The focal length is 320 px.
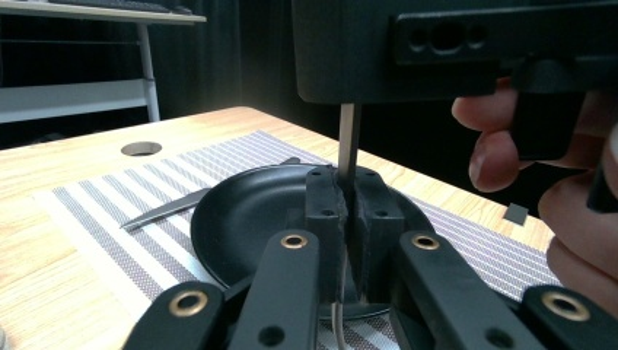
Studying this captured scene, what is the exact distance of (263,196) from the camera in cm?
32.9

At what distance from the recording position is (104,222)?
0.284 metres

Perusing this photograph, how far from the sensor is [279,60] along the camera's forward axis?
143.2 centimetres

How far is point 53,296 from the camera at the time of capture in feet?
0.700

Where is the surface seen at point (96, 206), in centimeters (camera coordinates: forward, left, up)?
(30.4, 20.6, -2.9)

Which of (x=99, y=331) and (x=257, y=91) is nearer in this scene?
(x=99, y=331)

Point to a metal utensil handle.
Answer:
(349, 137)

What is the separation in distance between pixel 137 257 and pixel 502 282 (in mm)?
307

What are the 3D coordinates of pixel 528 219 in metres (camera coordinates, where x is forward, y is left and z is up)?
(0.372, -0.259, -0.051)

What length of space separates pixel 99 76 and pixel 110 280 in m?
1.873

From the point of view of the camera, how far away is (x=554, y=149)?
0.297 feet

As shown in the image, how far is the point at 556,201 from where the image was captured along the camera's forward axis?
9.2 cm

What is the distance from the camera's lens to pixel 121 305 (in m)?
0.213

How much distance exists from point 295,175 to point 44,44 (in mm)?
1782

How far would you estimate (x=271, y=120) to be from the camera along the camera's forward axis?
1.930 feet

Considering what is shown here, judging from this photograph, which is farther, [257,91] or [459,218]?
[257,91]

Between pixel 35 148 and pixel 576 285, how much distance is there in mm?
521

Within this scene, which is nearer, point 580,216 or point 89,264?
point 580,216
